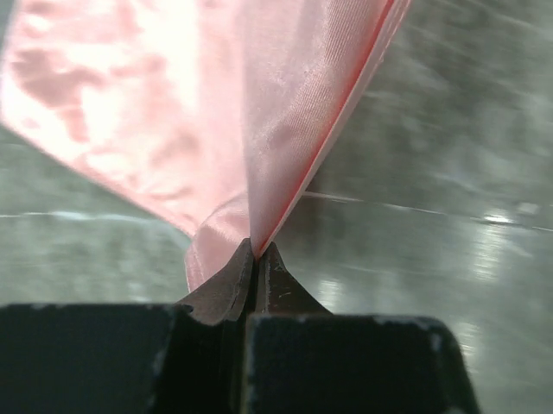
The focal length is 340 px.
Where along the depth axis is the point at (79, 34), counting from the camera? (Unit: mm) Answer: 207 millimeters.
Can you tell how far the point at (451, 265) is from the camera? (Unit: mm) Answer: 167 millimeters.
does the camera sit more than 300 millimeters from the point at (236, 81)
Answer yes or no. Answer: No.
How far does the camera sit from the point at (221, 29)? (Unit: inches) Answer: 7.1 inches.
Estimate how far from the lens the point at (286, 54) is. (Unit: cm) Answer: 16.8 centimeters.
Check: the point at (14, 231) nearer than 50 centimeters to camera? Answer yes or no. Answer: Yes.
